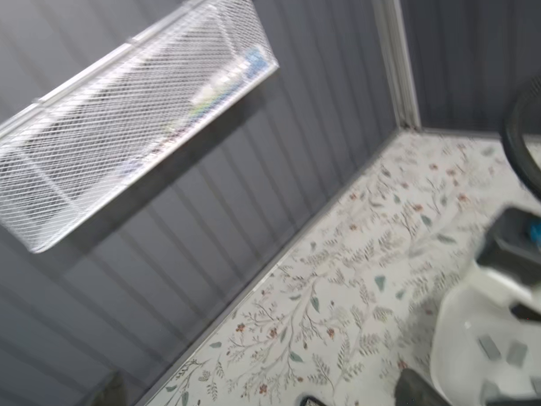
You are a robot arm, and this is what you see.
Query: How far is the spot at pixel (x=12, y=152) from me, looking through this camera? Tell me briefly.
Result: Estimated at 29.7cm.
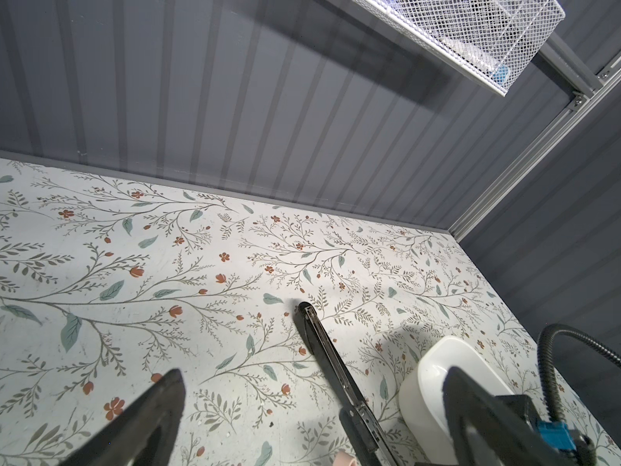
Query: How far is the spot at pixel (x=83, y=242) from me, looking through this camera? Tell me briefly.
Result: Estimated at 34.5cm.
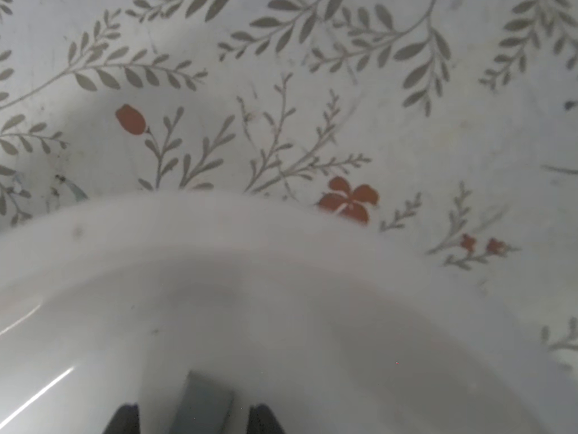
Query: How far is the spot at pixel (x=392, y=207) from me, looking through this camera? Tell me briefly.
Result: Estimated at 11.2cm.
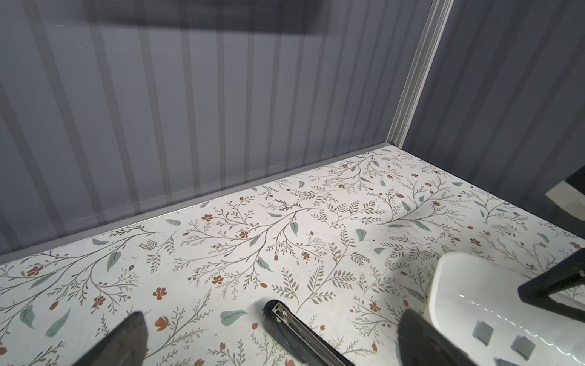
Query: How far is the spot at pixel (x=263, y=335) from me, looking through this camera? Tell me briefly.
Result: Estimated at 30.0cm.
